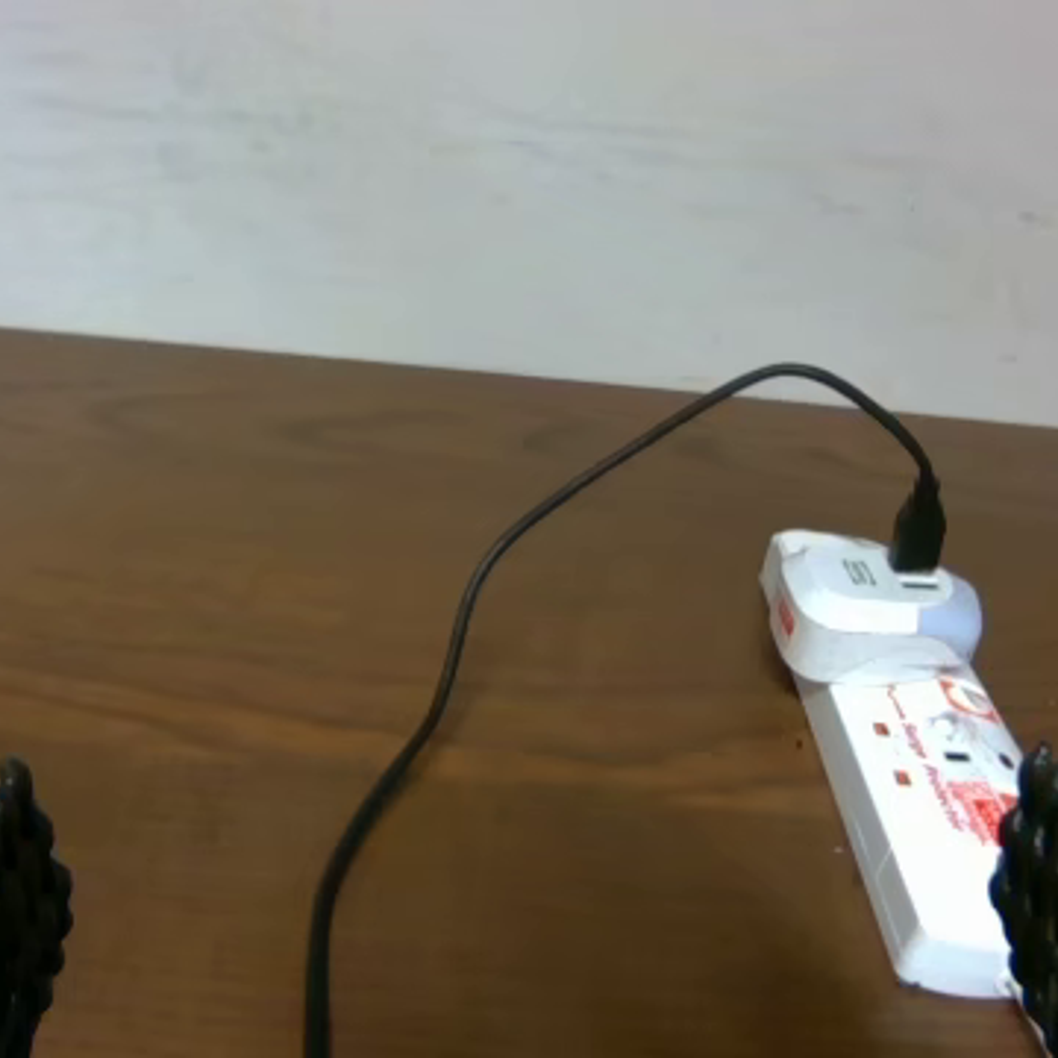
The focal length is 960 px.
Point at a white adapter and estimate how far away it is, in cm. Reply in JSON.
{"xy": [871, 627], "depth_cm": 33.1}
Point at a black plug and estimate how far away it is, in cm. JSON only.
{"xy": [918, 518], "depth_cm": 33.9}
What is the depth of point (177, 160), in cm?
55.2
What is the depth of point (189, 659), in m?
0.360
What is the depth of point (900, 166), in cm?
54.5
